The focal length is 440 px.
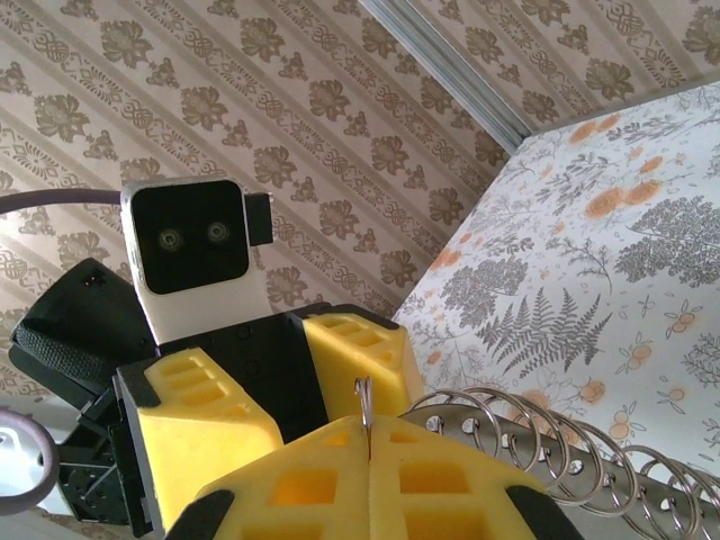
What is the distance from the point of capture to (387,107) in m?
0.747

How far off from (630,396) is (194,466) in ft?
0.985

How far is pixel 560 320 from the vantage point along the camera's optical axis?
39.9cm

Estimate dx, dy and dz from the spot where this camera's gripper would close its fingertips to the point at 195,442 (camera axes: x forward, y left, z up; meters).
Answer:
(0.010, 0.041, -0.005)

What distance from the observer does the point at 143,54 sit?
25.22 inches

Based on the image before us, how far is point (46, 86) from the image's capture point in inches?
24.10

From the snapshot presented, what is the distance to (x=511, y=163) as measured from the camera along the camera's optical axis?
28.05 inches

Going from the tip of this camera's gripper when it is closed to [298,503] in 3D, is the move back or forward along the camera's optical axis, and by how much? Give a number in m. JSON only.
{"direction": "back", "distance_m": 0.022}

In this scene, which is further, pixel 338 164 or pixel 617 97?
pixel 338 164

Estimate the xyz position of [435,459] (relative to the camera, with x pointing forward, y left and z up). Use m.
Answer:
(0.072, -0.012, -0.031)

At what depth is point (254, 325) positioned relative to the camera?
0.179 m

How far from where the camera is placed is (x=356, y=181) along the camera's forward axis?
29.34 inches

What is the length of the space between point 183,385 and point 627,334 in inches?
12.92

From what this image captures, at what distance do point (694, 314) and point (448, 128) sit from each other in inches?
22.11

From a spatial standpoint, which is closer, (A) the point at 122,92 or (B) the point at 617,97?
(B) the point at 617,97

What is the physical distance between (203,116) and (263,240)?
56.9 centimetres

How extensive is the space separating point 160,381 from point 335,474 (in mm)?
78

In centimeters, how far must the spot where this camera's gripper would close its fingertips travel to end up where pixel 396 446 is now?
1.8

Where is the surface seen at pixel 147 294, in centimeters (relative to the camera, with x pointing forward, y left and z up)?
(16.8, 8.3, -0.9)

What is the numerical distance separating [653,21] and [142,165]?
684mm

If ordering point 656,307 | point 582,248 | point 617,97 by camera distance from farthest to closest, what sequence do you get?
point 617,97 → point 582,248 → point 656,307

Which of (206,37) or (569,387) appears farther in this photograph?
(206,37)

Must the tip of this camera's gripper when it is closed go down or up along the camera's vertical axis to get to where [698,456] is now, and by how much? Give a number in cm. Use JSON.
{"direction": "down", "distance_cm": 7.0}

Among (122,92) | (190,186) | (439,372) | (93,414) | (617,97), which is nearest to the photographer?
(190,186)

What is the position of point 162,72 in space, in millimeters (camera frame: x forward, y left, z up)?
(650, 300, 294)

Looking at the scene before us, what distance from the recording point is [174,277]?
0.559 feet

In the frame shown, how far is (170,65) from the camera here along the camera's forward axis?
0.652m
